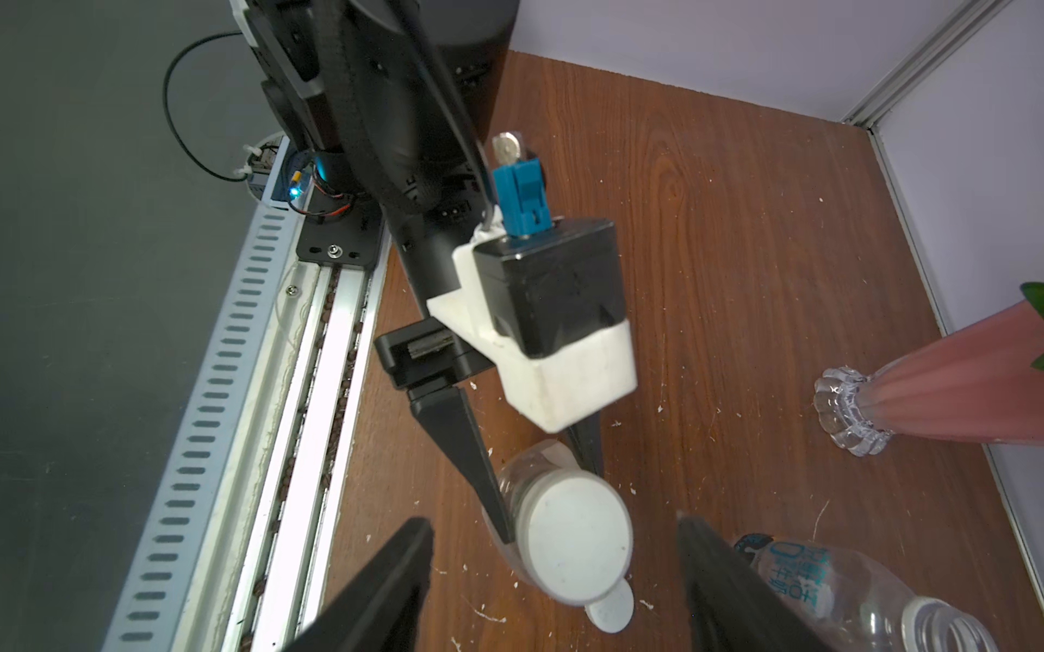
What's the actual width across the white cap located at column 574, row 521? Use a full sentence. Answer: For the white cap located at column 574, row 521, the width is 46 millimeters.
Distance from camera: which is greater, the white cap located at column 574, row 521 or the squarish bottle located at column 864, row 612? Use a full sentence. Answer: Comparing the squarish bottle located at column 864, row 612 and the white cap located at column 574, row 521, the more distant object is the squarish bottle.
